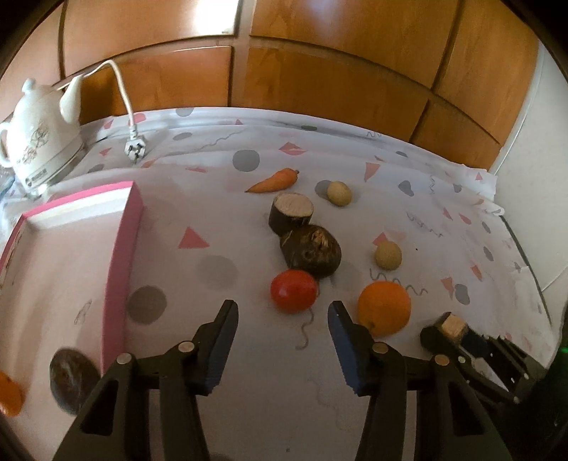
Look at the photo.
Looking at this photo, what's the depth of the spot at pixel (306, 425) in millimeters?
95

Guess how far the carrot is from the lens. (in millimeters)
215

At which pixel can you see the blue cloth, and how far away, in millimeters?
Blue cloth not visible.

